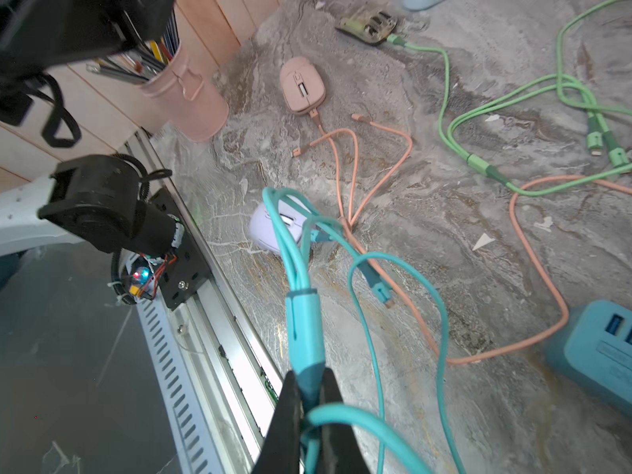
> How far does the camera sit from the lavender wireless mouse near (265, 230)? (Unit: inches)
Approximately 11.7 in.
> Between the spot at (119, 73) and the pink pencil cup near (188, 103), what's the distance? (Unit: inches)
Approximately 3.4 in.
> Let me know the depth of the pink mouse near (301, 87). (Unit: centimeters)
Approximately 37.3 cm.
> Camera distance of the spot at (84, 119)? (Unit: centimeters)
Approximately 50.0 cm.
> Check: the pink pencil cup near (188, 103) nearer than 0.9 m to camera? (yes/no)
Yes.
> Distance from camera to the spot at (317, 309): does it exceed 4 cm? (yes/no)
Yes.
